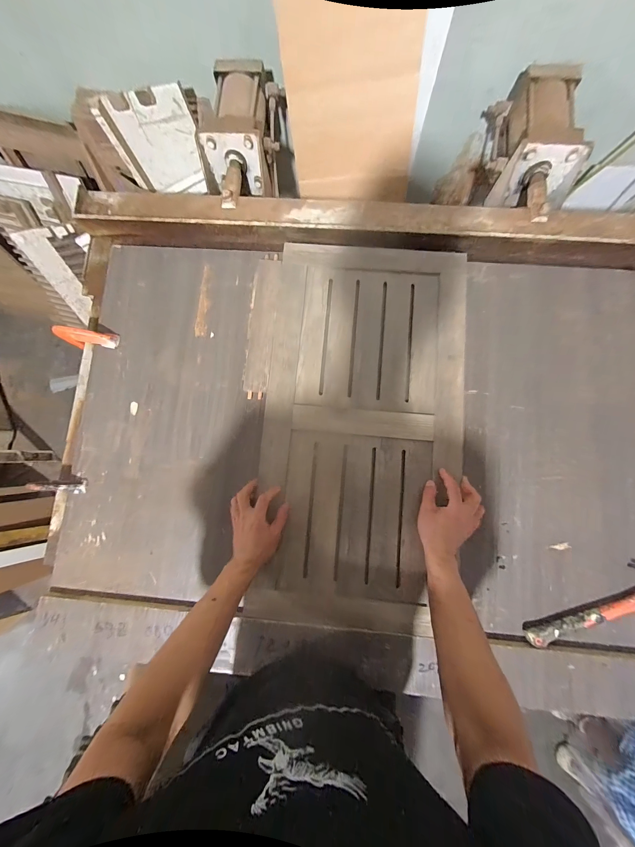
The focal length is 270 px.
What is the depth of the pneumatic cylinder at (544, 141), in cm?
62.1
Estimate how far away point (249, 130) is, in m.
0.58
